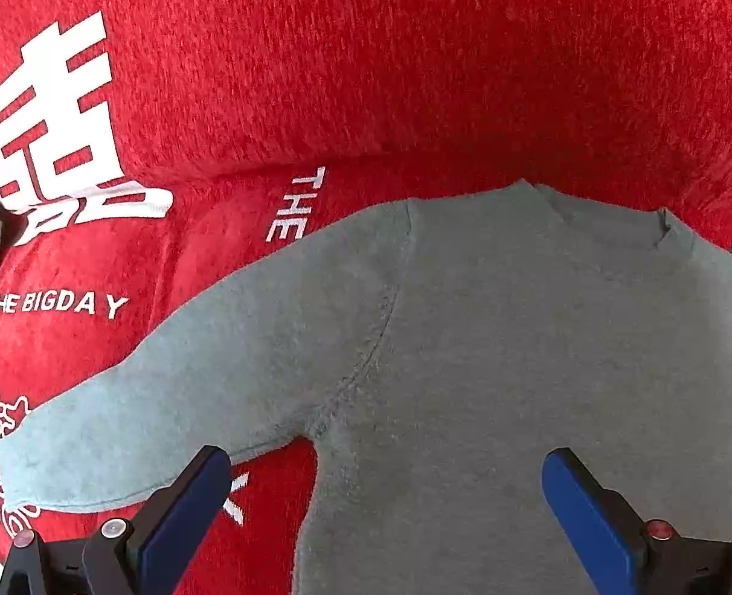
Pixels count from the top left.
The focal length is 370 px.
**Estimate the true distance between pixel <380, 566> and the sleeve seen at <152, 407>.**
7.7 in

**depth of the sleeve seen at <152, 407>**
9.4 in

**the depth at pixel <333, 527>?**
6.8 in

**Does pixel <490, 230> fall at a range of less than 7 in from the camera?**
No

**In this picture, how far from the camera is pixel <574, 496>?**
3.0 in

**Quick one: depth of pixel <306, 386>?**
8.5 in

